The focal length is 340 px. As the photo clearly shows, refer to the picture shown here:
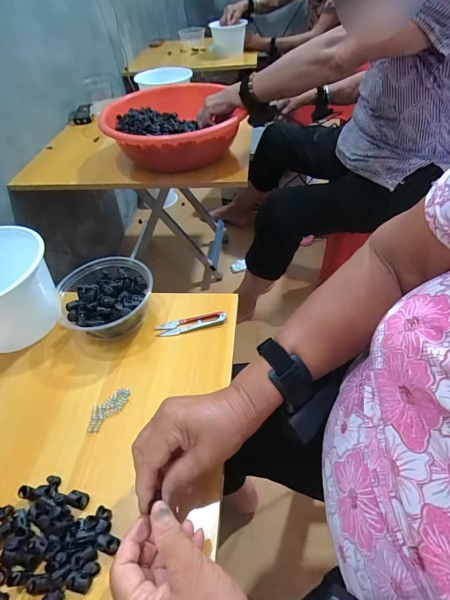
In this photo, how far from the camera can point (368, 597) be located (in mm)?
245

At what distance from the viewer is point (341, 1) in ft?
2.258

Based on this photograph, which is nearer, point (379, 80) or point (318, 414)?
point (318, 414)

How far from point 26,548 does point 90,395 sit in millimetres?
157

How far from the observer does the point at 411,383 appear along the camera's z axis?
0.213 metres

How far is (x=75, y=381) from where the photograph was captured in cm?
43.8

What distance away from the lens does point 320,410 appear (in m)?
0.343

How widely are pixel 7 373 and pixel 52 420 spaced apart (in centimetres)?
10.6

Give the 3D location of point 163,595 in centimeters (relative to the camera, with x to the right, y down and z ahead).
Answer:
(-4.5, 21.4, 24.3)

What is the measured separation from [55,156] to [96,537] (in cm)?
88.3

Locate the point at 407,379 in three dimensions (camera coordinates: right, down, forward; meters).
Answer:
(0.118, 0.051, 0.217)

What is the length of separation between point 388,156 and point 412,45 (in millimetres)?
221

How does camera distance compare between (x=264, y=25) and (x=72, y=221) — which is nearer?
(x=72, y=221)

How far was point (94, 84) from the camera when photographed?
97.7 centimetres

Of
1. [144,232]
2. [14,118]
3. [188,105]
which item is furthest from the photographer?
[144,232]

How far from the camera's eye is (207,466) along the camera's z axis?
1.000 feet

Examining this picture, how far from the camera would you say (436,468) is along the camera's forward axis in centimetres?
20.3

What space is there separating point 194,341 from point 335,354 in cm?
19.6

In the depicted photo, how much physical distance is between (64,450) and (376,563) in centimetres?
32.1

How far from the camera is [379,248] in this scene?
0.323 metres

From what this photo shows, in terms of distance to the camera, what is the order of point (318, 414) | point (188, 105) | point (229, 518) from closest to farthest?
point (318, 414) < point (229, 518) < point (188, 105)

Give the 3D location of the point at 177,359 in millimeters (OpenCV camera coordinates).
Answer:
(-64, 80, 450)

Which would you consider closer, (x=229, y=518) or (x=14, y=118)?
(x=229, y=518)
